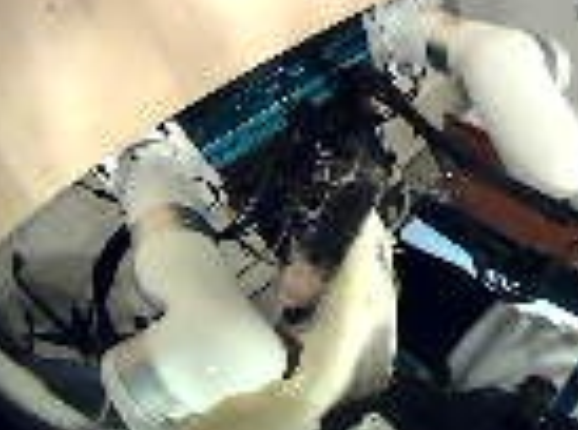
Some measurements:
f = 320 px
**Question:** Could you estimate how much farther the surface at (175, 94) is from the camera than the surface at (508, 77)?
[A] 10 inches
[B] 6 inches
**Answer:** B

**Question:** Please verify whether the lens is less than 46 inches from the surface at (504, 314).
[A] No
[B] Yes
**Answer:** B

**Question:** Is the camera more than 7 inches away from the surface at (208, 276)?
[A] Yes
[B] No
**Answer:** A

**Question:** Report the depth value at the surface at (196, 255).
[A] 22 inches
[B] 14 inches
[C] 8 inches
[D] 5 inches
**Answer:** B

**Question:** What's the depth to the surface at (183, 23)?
[A] 13 inches
[B] 28 inches
**Answer:** A

**Question:** I want to know how far the surface at (352, 27) is from the camera.
[A] 11 inches
[B] 18 inches
**Answer:** B

**Question:** If I drew a straight line from the surface at (504, 314) to the surface at (196, 255), how long would it be?
[A] 54 inches
[B] 26 inches
**Answer:** B

